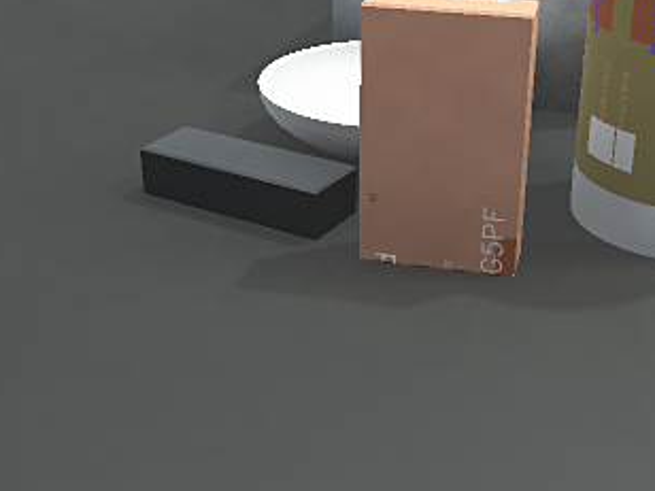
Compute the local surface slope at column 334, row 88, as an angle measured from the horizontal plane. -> 39°
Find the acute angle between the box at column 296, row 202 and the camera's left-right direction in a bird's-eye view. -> 32°
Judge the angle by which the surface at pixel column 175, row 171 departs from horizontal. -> 89°
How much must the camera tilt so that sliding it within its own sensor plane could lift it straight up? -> 27°
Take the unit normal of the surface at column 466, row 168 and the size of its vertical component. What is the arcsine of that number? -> 0°
